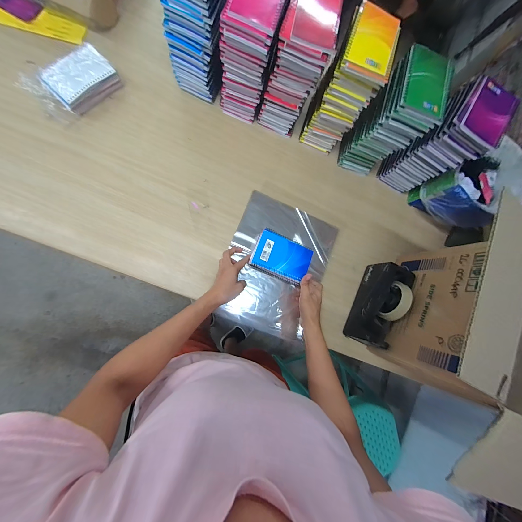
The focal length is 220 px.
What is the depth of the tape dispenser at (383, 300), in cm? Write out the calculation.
Endpoints: (397, 264), (366, 345)
Physical size ≈ 20.9 cm
Size in pixels = √((397 − 366)² + (345 − 264)²) = 87 px
Depth = focal length × physical size / size in pixels = 220 × 20.9 / 87 = 52.9 cm
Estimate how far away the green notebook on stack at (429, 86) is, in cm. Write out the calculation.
Endpoints: (436, 53), (424, 123)
Physical size ≈ 13.5 cm
Size in pixels = √((436 − 424)² + (123 − 53)²) = 71 px
Depth = focal length × physical size / size in pixels = 220 × 13.5 / 71 = 41.8 cm
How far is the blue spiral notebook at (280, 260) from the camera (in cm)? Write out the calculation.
Endpoints: (254, 245), (308, 269)
Physical size ≈ 13.7 cm
Size in pixels = √((308 − 254)² + (269 − 245)²) = 59 px
Depth = focal length × physical size / size in pixels = 220 × 13.7 / 59 = 51.1 cm
